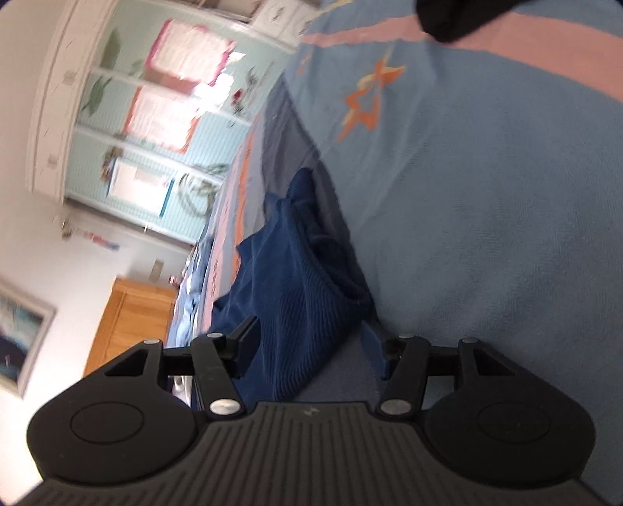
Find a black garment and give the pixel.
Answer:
(455, 15)

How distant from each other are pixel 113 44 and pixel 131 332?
7.345ft

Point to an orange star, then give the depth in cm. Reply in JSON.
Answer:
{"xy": [370, 101], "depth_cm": 27.6}

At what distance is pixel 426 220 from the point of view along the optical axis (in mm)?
161

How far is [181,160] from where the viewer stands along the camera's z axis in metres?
2.247

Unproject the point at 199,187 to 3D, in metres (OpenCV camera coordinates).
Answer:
(-0.994, -0.586, 2.411)

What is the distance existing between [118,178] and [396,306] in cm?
280.2

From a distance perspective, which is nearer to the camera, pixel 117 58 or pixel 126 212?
pixel 117 58

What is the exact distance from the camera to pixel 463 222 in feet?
0.445

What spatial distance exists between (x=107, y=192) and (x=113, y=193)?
64mm

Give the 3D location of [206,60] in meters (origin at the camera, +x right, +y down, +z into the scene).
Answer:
(-0.813, -1.480, 1.773)

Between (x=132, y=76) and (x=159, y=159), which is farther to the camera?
(x=159, y=159)

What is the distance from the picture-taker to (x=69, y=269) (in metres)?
1.740

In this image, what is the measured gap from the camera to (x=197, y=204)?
2.501 meters

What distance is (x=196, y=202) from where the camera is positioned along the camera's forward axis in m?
2.491

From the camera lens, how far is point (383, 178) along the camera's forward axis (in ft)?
0.695

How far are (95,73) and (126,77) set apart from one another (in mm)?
328

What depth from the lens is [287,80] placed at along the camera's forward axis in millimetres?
897

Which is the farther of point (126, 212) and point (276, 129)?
point (126, 212)
